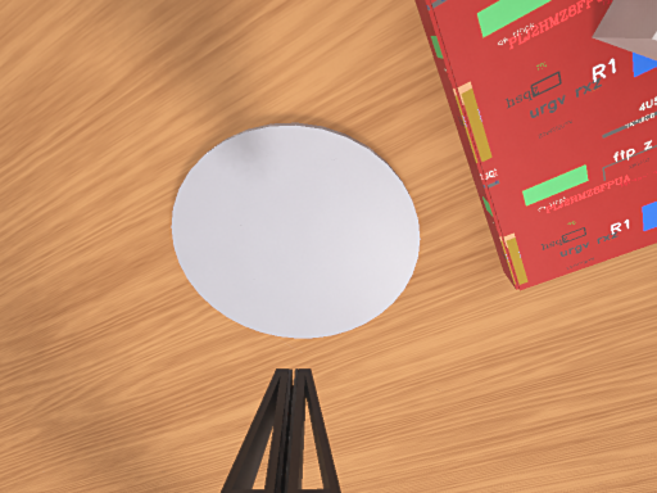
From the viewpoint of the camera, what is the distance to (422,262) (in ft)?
0.470

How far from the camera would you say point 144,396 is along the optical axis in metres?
0.194

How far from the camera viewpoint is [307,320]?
0.512 ft

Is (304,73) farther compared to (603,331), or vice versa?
(603,331)

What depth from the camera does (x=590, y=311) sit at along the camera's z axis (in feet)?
0.512

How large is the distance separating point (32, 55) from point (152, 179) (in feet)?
0.155

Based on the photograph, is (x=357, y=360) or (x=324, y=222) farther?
(x=357, y=360)

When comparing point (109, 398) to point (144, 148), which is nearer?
point (144, 148)

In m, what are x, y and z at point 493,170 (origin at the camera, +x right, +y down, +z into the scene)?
(0.052, -0.024, 0.109)

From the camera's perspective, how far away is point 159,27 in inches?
3.98

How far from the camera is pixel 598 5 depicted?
86mm

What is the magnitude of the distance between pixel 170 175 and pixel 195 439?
175mm

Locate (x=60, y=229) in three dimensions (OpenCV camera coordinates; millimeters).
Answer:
(-106, -7, 137)

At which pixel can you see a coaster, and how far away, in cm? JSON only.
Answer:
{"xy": [295, 230], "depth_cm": 13.2}

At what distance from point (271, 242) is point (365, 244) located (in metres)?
0.036

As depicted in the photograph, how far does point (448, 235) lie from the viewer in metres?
0.136

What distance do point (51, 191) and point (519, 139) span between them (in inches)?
6.42

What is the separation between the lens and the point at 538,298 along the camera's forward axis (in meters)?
0.152
